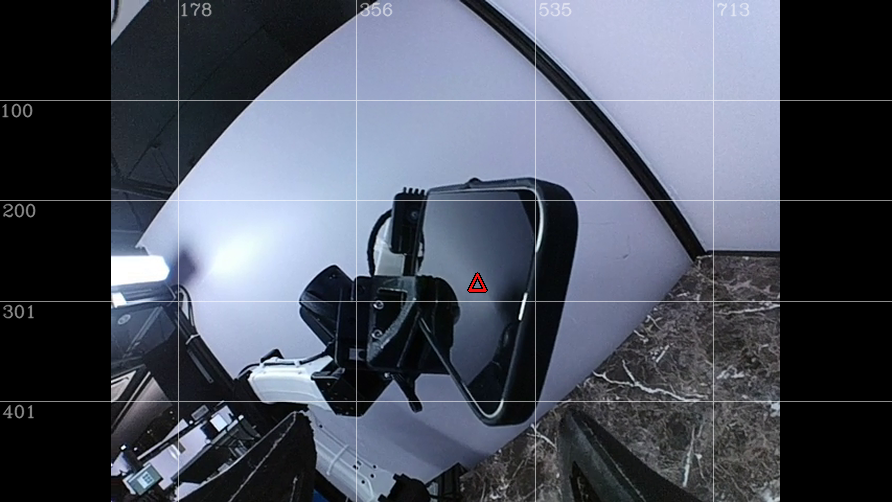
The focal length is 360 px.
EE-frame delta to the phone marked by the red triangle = right 1.4 cm, up 2.5 cm, forward 4.5 cm
